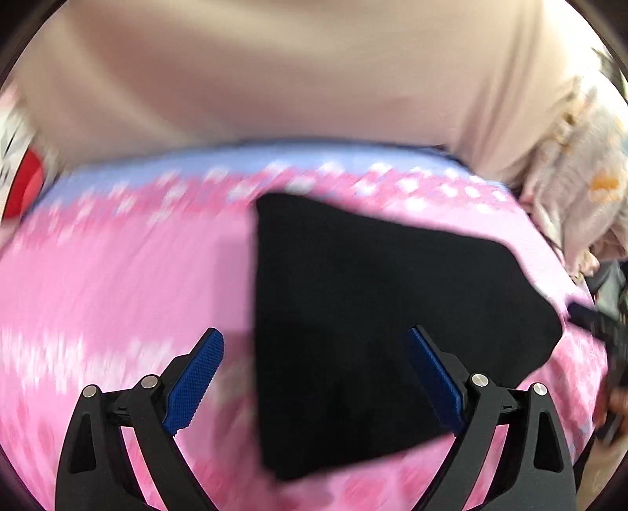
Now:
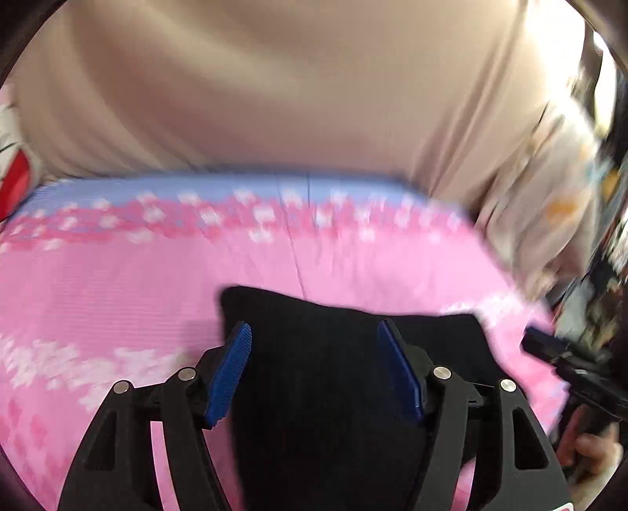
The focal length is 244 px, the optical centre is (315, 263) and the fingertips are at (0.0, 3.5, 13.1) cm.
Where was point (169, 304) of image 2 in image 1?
[190, 293]
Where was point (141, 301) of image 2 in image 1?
[157, 290]
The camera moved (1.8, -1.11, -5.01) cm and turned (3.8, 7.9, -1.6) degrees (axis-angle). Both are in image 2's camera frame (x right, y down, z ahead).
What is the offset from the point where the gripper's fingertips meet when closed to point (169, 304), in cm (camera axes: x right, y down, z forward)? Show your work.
Match in image 1: (190, 293)
Lens distortion: too large to triangulate
Depth ≈ 25.0 cm
Right of the camera ≈ -17.3 cm
Down from the camera ≈ 5.0 cm
Offset = (right, down, depth) − fingertips = (-17.3, 5.0, 25.0) − (0.0, 3.5, 13.1) = (-17.3, 1.5, 11.9) cm
Is that point where the fingertips would close? no
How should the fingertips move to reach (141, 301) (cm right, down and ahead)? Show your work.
Match in image 1: (157, 290)
Lens distortion: too large to triangulate
Depth ≈ 23.8 cm
Right of the camera ≈ -21.1 cm
Down from the camera ≈ 4.7 cm
Offset = (right, down, depth) − fingertips = (-21.1, 4.7, 23.8) − (0.0, 3.5, 13.1) = (-21.1, 1.2, 10.7) cm
Is that point where the fingertips would close? no
